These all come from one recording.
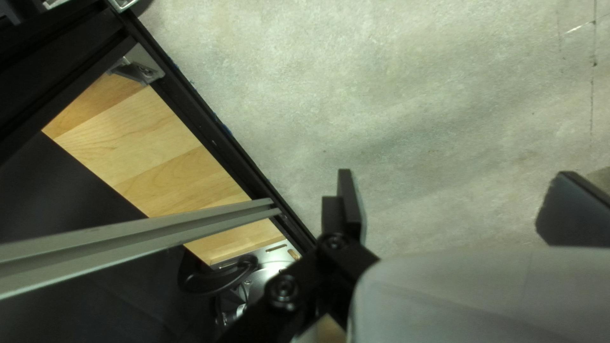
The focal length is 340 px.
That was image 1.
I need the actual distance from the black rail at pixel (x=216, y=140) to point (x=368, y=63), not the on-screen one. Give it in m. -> 0.148 m
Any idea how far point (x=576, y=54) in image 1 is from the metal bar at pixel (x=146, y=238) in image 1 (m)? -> 0.347 m
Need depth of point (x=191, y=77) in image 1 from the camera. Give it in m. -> 0.286 m
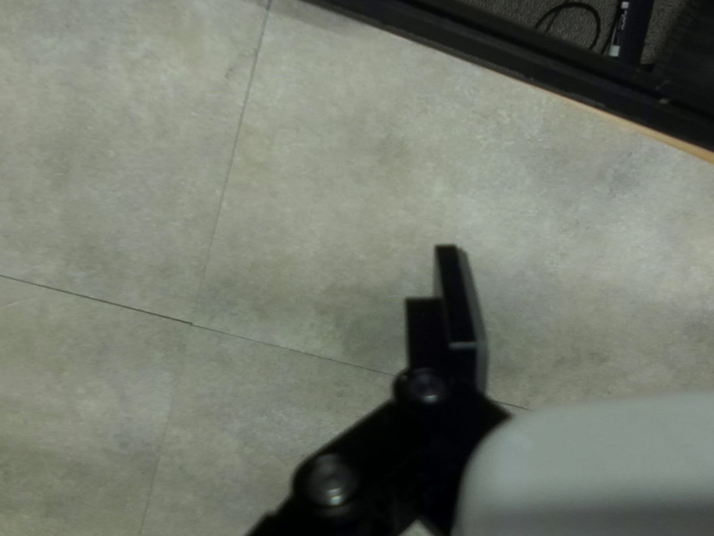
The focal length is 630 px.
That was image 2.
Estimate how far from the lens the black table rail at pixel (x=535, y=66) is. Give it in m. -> 0.269 m
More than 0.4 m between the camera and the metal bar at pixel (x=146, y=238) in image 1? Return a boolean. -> False
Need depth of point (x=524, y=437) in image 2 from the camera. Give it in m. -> 0.077 m
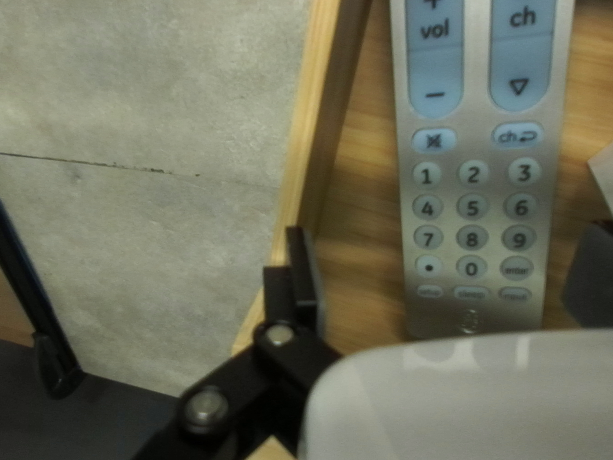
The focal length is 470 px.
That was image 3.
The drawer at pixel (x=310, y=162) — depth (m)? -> 0.140 m
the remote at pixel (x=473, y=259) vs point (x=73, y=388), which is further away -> Point (x=73, y=388)
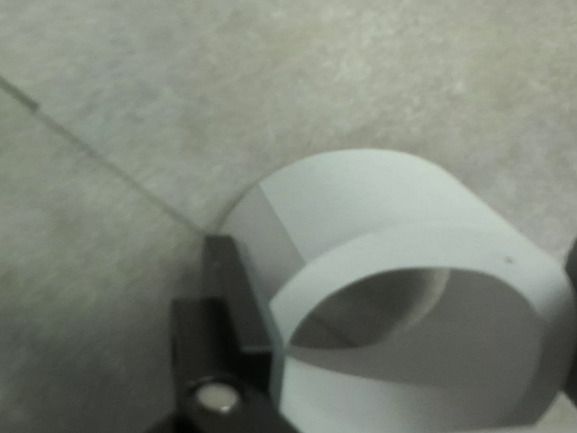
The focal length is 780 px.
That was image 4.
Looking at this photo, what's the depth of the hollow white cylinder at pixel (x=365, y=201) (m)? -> 0.157 m
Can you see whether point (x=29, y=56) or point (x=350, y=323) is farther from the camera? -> Point (x=350, y=323)
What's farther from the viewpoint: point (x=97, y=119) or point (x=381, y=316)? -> Point (x=381, y=316)
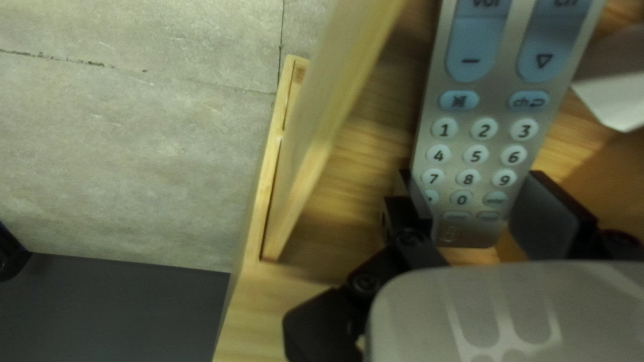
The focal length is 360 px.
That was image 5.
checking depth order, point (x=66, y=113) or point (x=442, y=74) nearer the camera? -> Point (x=442, y=74)
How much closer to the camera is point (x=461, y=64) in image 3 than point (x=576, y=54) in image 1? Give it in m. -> 0.129 m
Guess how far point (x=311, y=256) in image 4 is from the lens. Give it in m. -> 0.146 m
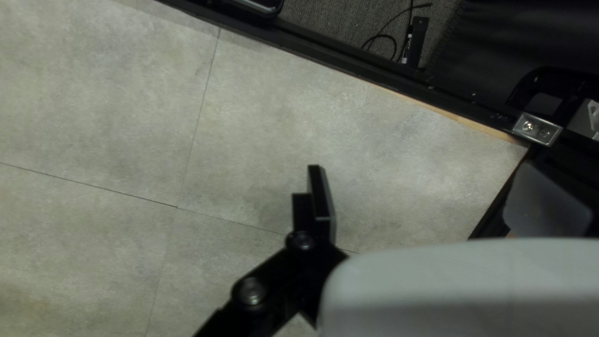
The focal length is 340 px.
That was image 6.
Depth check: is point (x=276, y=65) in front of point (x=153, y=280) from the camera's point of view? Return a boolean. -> True
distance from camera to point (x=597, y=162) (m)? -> 0.268 m
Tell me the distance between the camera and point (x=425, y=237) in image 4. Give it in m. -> 0.148 m
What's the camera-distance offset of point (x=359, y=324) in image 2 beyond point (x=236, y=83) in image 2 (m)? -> 0.054 m
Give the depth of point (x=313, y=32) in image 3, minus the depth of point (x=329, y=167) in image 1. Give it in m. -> -0.238 m
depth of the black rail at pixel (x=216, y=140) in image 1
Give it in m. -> 0.309 m
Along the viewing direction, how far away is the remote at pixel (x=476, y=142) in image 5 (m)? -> 0.138 m
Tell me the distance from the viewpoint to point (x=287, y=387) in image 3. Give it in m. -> 0.098 m
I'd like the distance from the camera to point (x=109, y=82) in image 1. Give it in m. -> 0.289 m
